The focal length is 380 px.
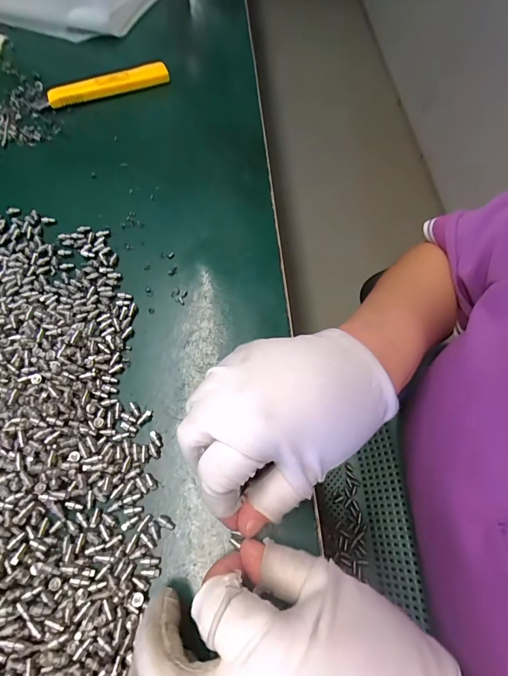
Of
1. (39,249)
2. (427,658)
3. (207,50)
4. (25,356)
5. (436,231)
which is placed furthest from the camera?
(207,50)

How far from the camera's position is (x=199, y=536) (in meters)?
0.210

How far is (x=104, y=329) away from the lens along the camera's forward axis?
0.257 meters

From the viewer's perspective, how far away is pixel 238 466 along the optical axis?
0.177 m

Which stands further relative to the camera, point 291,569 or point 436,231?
point 436,231

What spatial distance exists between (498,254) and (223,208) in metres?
0.203

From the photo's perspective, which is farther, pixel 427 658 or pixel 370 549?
pixel 370 549

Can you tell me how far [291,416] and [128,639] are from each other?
13.8cm

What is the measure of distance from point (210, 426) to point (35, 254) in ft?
0.669

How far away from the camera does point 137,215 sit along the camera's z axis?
0.302 m

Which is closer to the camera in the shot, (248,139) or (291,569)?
(291,569)

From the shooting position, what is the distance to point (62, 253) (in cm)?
28.5

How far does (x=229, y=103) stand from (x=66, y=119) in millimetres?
155

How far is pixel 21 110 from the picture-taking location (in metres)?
0.355

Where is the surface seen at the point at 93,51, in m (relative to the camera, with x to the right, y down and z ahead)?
(-0.180, -0.320, 0.420)

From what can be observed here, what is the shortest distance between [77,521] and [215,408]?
105mm

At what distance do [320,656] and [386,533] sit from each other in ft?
0.692

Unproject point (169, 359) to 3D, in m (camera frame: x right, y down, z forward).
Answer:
(-0.057, 0.015, 0.255)

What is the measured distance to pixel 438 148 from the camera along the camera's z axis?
1.224 m

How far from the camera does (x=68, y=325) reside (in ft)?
0.840

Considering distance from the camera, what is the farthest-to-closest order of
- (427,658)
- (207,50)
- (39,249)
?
(207,50) → (39,249) → (427,658)

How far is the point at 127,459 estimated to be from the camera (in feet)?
0.729

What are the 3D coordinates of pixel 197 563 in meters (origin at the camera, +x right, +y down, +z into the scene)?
(-0.031, 0.123, 0.205)
